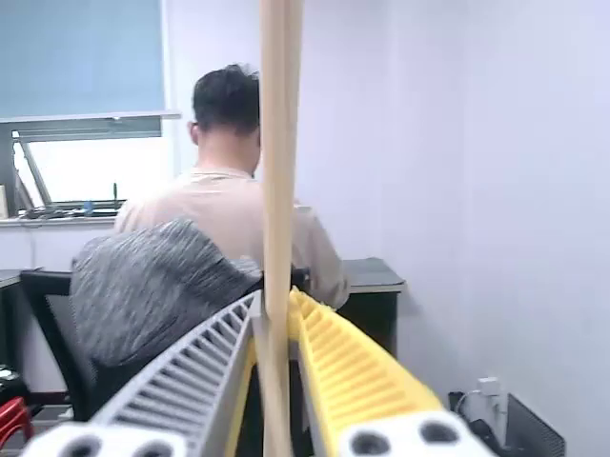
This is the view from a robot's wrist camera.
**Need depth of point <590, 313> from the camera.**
Approx. 0.986 m.

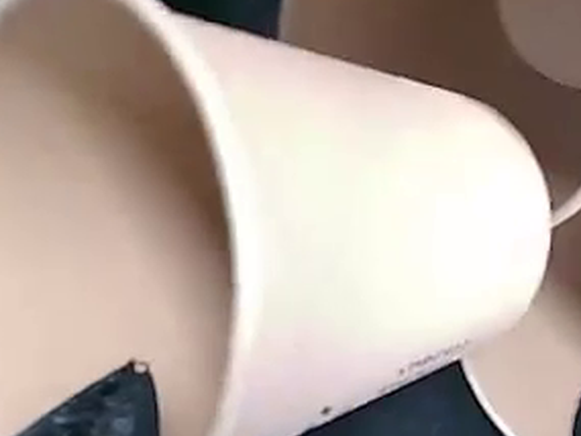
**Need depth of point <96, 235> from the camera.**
Approx. 0.151 m.

